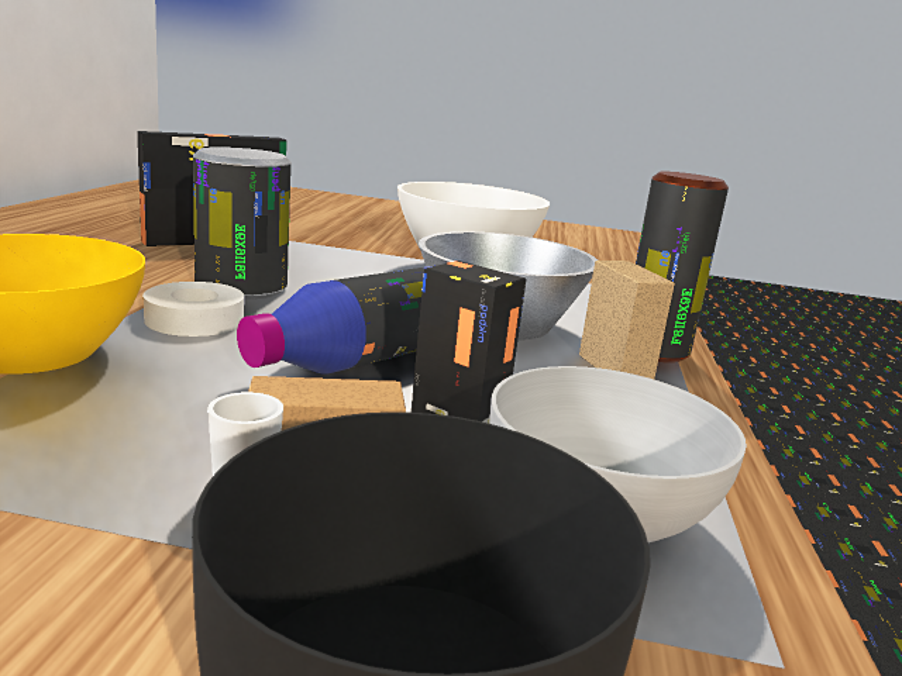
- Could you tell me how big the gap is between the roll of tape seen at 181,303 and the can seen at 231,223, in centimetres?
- About 2.0 cm
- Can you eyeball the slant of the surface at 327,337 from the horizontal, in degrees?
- About 82°
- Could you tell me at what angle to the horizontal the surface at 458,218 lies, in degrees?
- About 72°
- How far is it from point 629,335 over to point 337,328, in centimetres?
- About 19.0 cm
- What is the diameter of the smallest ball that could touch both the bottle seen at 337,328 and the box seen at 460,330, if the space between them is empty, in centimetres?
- About 5.1 cm
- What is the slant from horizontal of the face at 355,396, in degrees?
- About 0°
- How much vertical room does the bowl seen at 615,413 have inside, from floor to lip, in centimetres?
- About 4.7 cm
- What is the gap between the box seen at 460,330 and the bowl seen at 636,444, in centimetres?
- About 2.0 cm
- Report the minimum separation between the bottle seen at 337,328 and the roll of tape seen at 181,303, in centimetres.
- About 6.2 cm
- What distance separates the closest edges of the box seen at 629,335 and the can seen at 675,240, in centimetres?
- About 1.4 cm
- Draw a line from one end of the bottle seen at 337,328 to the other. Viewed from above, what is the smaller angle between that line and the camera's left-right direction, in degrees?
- About 46°
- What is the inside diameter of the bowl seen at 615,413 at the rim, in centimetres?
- About 10.7 cm
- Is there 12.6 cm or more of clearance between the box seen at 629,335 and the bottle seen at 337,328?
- No
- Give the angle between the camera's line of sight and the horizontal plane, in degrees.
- About 19°
